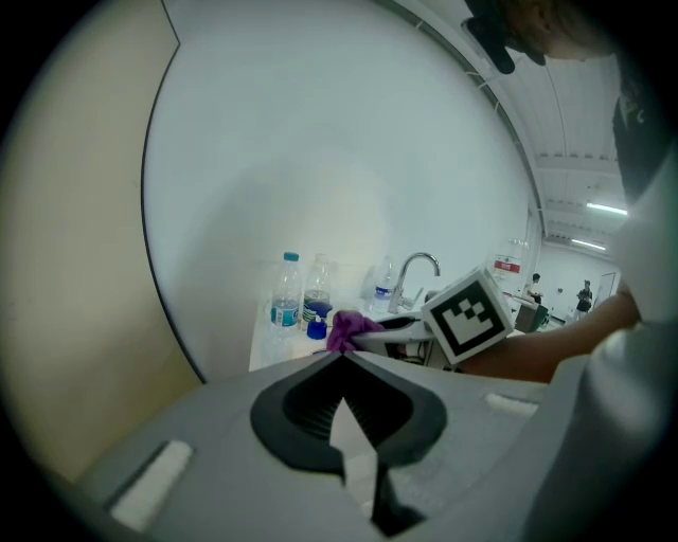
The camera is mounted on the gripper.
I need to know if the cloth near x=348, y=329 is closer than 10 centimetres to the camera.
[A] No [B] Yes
[A] No
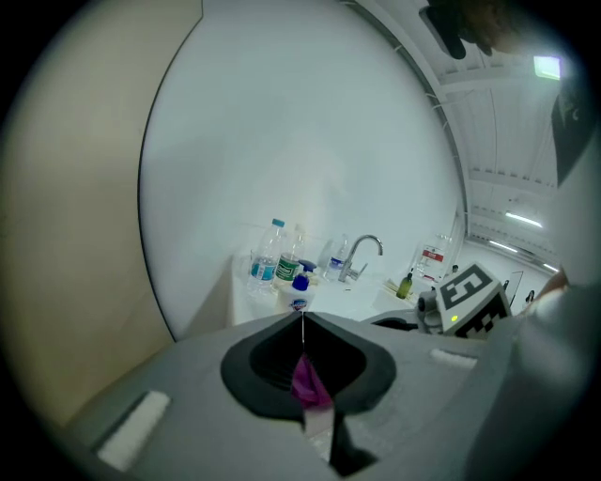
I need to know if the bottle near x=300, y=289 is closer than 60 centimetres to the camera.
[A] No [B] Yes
[B] Yes
